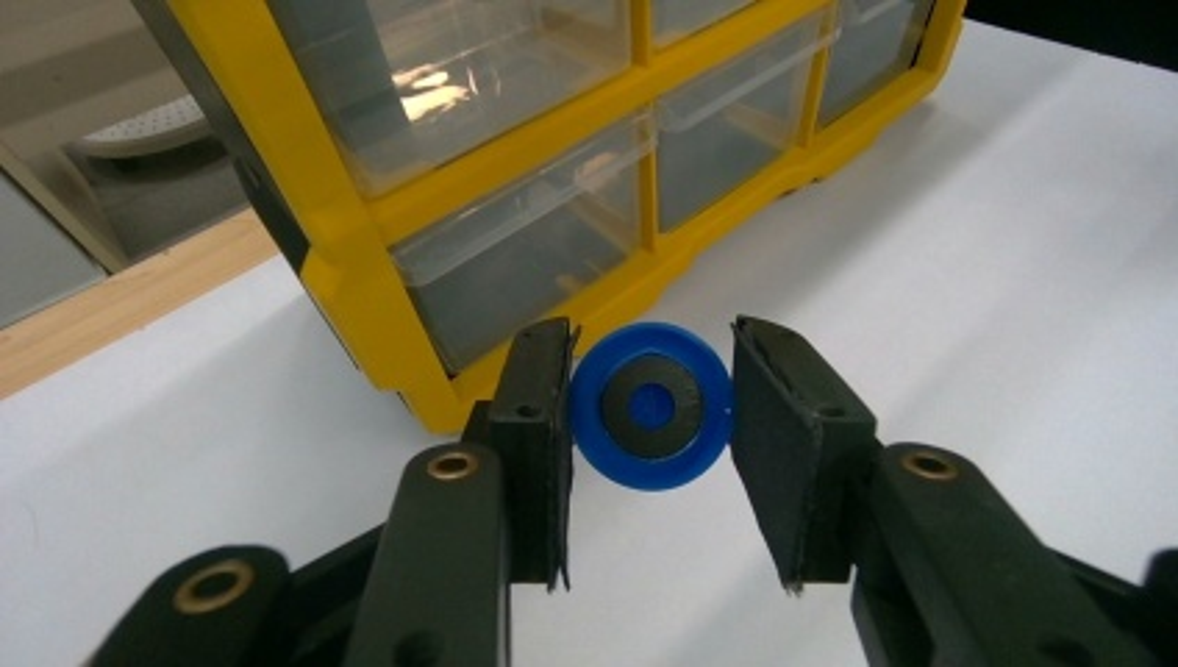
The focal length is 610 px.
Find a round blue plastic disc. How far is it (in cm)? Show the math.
Location: (640, 340)
Edge pixels: (651, 323), (651, 490)
Apparent size = 490 - 323 = 167 px
Actual size: about 2.6 cm
Distance = focal length * actual size / apparent size = 610 * 2.6 / 167 = 9.5 cm
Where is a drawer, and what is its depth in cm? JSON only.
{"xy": [493, 265], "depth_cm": 24.1}
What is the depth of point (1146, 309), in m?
0.280
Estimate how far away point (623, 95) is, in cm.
22.4
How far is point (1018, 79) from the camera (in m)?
0.409
